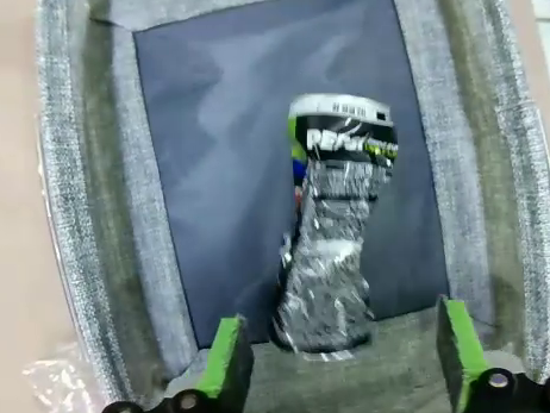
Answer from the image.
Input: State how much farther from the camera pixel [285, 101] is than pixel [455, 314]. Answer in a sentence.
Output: The range offset of pixel [285, 101] beyond pixel [455, 314] is 12.8 centimeters.
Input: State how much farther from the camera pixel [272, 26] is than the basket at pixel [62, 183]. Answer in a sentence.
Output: The range offset of pixel [272, 26] beyond the basket at pixel [62, 183] is 5.8 centimeters.
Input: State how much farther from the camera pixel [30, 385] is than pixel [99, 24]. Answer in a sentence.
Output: The range offset of pixel [30, 385] beyond pixel [99, 24] is 4.2 centimeters.
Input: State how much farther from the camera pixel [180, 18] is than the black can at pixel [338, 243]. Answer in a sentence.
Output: The range offset of pixel [180, 18] beyond the black can at pixel [338, 243] is 3.5 centimeters.
